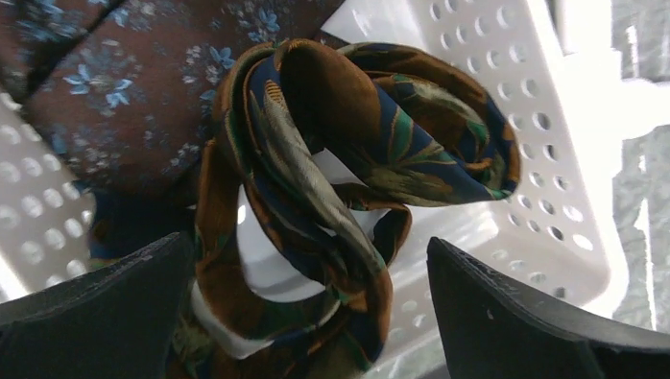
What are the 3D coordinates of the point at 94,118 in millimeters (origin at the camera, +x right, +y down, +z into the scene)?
(-102, -30, 173)

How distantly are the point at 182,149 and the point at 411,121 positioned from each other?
10.2cm

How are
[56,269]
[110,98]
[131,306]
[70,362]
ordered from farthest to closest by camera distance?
1. [110,98]
2. [56,269]
3. [131,306]
4. [70,362]

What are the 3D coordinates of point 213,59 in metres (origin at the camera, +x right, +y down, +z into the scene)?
(-0.053, -0.057, 0.182)

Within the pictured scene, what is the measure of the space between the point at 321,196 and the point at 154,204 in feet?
0.332

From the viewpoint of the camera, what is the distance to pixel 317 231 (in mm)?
160

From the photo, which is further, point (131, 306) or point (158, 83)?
point (158, 83)

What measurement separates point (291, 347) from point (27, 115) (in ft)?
0.509

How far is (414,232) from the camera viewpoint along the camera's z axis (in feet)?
0.792

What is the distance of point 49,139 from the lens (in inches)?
6.82

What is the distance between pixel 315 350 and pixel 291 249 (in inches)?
1.91

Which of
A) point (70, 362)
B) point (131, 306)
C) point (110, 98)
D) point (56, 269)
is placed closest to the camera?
point (70, 362)

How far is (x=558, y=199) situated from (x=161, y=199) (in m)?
0.184

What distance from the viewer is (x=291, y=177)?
137 mm

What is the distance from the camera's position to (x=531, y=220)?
218 mm

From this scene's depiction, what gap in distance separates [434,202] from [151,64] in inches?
5.31

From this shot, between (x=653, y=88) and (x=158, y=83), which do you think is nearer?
(x=158, y=83)

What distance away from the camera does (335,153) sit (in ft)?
0.607

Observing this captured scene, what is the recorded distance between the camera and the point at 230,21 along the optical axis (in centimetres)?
18.4

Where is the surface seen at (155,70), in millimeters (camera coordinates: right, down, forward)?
(-76, -51, 175)

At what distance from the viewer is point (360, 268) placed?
0.492 feet

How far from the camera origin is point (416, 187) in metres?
0.173

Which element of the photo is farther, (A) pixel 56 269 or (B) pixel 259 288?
(B) pixel 259 288
